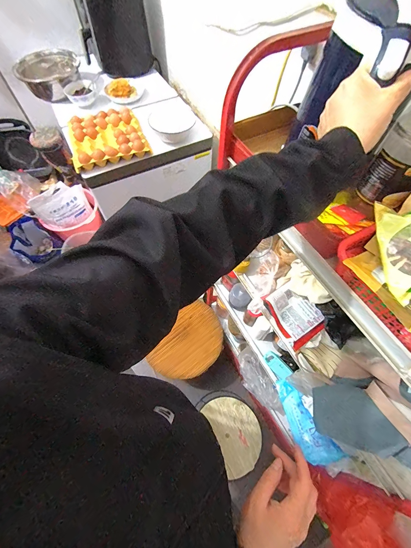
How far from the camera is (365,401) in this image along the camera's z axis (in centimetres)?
48.7

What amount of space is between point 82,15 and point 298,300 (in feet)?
4.694

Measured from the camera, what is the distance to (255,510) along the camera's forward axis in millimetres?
297

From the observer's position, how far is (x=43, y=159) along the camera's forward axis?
5.256 ft

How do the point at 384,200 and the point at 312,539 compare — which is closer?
the point at 384,200

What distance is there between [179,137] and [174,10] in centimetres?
65.3

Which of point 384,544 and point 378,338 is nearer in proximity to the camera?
point 378,338

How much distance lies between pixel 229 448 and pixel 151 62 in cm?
180.4

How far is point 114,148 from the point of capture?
881 millimetres

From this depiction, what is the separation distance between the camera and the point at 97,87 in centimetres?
107.0

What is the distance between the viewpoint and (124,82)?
3.515 ft

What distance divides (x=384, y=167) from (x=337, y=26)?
20.7 cm

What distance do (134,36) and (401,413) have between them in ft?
5.257

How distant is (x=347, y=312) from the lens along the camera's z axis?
0.422 metres

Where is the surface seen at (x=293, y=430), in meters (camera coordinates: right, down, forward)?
(0.285, 0.509, 0.793)

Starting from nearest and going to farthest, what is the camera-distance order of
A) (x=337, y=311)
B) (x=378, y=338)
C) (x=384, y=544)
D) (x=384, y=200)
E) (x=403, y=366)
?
(x=403, y=366)
(x=378, y=338)
(x=384, y=200)
(x=337, y=311)
(x=384, y=544)

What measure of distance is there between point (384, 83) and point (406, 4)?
7.8cm

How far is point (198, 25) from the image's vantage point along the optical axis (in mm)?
1103

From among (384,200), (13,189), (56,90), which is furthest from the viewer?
(13,189)

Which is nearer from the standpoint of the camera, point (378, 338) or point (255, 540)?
point (255, 540)

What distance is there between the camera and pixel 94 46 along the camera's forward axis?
109.6 cm

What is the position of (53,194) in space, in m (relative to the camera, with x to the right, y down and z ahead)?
(-0.883, -0.461, 1.419)

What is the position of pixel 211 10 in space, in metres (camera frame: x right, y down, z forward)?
(0.027, -1.156, 1.071)
